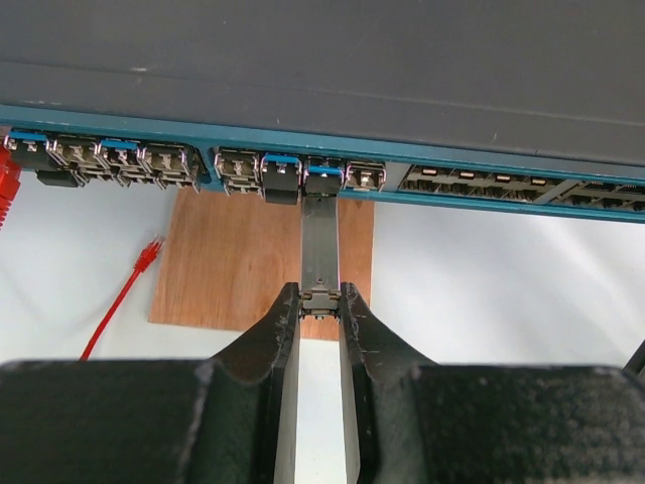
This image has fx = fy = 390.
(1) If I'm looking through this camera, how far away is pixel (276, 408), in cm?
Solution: approximately 6.4 cm
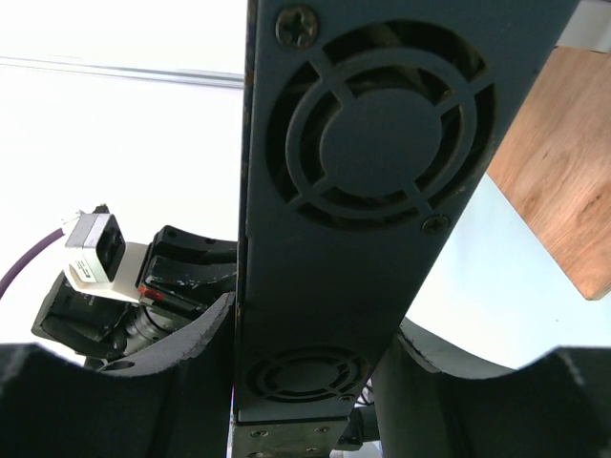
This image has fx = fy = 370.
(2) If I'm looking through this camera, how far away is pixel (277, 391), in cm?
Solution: approximately 11.6 cm
